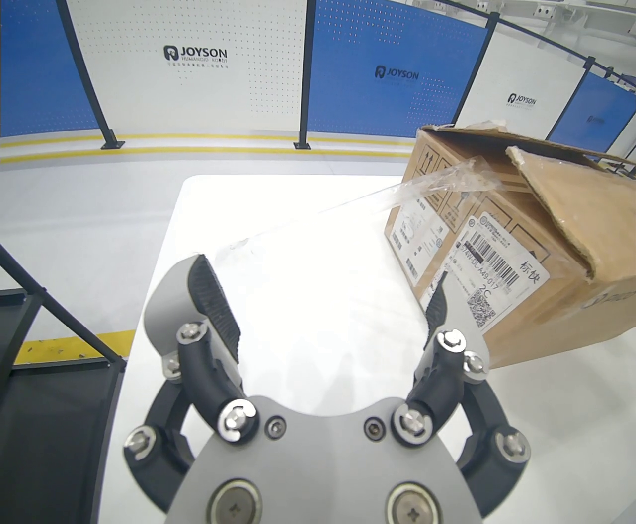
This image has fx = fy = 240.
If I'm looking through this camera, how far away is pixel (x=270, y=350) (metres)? 0.24
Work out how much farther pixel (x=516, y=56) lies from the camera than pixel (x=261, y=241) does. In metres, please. 1.52
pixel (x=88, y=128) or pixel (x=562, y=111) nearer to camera pixel (x=88, y=128)
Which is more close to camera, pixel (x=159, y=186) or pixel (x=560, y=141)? pixel (x=159, y=186)
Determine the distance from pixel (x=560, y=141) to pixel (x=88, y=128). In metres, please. 4.81
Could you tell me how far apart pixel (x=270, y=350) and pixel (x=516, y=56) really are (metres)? 3.06
